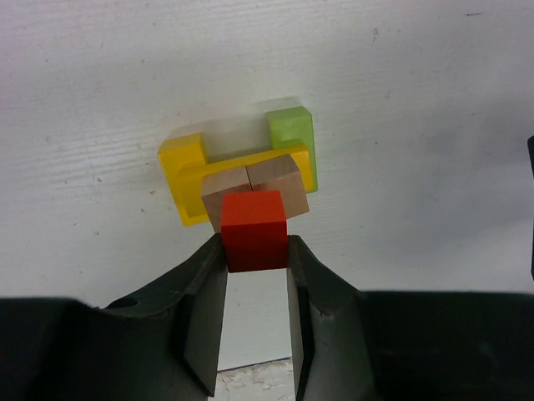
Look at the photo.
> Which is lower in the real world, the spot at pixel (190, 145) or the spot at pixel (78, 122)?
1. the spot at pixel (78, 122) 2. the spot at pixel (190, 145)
1
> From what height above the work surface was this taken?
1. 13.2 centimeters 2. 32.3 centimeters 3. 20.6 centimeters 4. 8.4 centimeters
3
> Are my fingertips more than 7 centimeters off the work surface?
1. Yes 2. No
1
